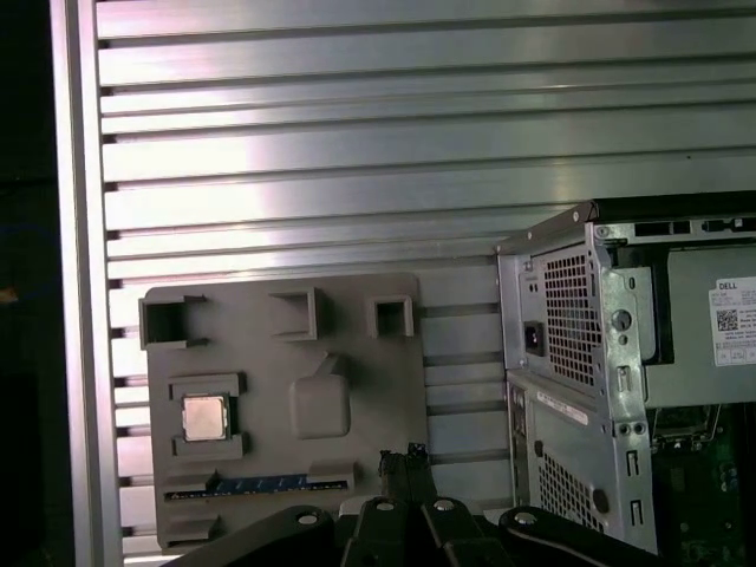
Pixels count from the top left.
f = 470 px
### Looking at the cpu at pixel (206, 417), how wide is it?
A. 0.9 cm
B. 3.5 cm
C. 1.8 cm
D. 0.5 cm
B. 3.5 cm

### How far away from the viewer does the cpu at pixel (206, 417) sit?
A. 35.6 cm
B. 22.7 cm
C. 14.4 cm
A. 35.6 cm

